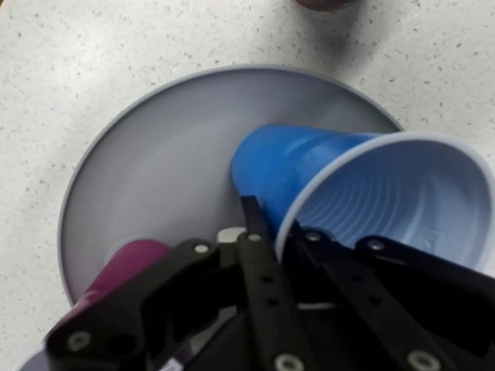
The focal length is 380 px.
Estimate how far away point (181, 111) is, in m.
0.24
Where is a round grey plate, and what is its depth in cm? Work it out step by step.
Position in the image: (151, 191)
Opposite edges: (59, 234), (336, 81)
Size in the image = sqrt((336 - 59)**2 + (234 - 81)**2) = 316 px
True size ~ 20.6 cm
Distance = focal length * true size / size in the image = 380 * 20.6 / 316 = 24.8 cm
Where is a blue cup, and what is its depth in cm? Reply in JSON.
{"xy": [401, 186], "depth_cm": 17.5}
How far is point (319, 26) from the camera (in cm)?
23.3
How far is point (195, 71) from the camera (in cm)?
24.2
